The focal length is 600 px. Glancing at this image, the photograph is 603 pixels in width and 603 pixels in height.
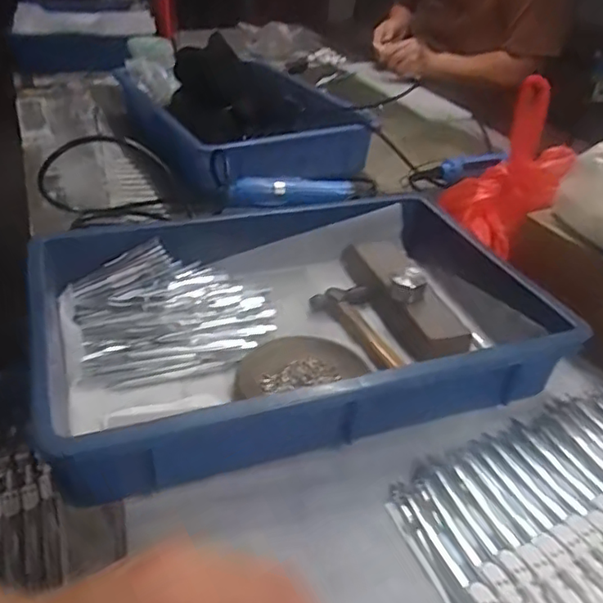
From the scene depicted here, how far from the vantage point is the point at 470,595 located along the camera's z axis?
0.362 m

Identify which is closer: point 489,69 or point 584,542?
point 584,542

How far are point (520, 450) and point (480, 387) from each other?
0.057 metres

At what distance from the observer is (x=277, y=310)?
609mm

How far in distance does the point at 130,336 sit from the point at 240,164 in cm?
33.8

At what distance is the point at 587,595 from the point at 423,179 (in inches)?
22.67

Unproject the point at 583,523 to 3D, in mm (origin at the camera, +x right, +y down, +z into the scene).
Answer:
(194, 152, 409)

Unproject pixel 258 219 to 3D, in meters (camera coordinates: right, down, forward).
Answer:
(-0.045, -0.087, 0.638)

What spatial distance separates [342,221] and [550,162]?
8.83 inches

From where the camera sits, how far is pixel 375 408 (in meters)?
0.450

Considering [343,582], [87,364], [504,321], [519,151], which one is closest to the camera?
[343,582]

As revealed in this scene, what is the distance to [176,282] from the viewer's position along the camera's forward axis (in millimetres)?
589

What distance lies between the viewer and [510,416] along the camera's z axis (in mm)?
504

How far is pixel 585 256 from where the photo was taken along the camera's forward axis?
22.65 inches

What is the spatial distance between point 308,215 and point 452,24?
83.1 cm

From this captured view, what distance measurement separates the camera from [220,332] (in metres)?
0.554

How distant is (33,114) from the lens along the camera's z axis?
104.4cm

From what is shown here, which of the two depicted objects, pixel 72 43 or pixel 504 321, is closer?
pixel 504 321

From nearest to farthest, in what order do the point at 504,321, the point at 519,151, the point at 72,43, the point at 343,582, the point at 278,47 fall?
the point at 343,582, the point at 504,321, the point at 519,151, the point at 72,43, the point at 278,47

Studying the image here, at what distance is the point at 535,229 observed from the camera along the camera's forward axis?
601 mm

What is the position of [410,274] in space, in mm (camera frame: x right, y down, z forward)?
(105, -26, 578)

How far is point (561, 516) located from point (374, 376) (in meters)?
0.160

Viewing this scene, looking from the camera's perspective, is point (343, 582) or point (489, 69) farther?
point (489, 69)
